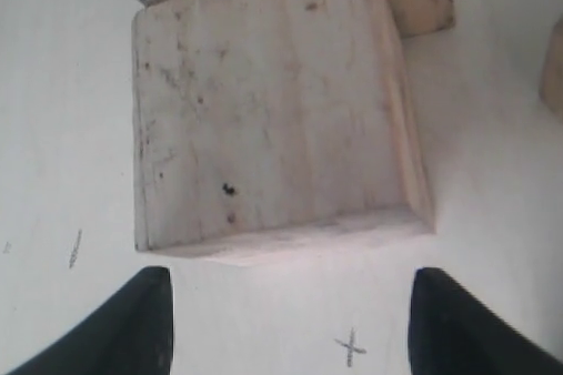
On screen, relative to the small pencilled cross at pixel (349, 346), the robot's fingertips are higher.
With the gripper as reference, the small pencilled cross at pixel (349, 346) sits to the right.
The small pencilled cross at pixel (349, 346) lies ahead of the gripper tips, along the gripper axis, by 2.6 cm.
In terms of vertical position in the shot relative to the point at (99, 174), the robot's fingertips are further down.
